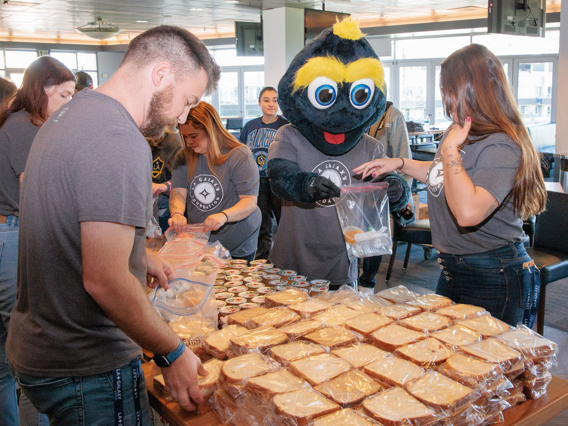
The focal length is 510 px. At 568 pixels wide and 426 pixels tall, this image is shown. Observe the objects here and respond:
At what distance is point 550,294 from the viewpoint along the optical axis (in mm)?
4193

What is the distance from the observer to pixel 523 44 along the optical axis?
1149 cm

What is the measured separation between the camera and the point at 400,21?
38.6 ft

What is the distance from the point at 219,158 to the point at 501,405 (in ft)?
5.92

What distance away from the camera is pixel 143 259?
122 centimetres

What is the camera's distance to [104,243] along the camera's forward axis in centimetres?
101

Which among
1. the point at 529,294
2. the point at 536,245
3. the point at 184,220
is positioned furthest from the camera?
the point at 536,245

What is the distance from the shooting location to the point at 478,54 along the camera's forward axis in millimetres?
1758

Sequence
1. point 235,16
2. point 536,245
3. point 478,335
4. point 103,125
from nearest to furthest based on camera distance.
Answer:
1. point 103,125
2. point 478,335
3. point 536,245
4. point 235,16

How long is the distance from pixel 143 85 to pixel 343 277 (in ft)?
4.57

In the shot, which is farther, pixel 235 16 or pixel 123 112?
pixel 235 16

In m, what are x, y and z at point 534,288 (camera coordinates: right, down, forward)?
(0.93, 0.28, 1.88)

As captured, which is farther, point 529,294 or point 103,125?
point 529,294

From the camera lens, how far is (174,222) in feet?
7.86

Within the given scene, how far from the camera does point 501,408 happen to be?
1.17 metres

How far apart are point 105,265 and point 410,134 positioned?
8.70m

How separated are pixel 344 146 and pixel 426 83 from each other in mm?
11723

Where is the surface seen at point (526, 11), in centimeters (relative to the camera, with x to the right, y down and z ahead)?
(314, -261, 659)

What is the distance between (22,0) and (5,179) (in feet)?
29.0

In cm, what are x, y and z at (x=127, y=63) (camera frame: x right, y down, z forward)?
(-36, -34, 117)

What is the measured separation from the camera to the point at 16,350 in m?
1.18

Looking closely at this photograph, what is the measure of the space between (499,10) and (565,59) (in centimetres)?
118

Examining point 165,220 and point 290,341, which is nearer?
point 290,341
